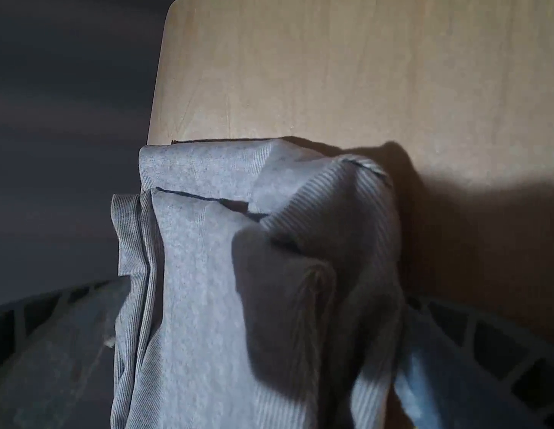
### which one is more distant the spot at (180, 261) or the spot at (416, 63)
the spot at (180, 261)

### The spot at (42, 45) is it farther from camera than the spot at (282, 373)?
yes

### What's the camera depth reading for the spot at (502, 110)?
approx. 8.8 cm

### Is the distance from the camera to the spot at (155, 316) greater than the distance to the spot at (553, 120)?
yes

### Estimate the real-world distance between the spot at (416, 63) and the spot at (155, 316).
approx. 24.1 cm

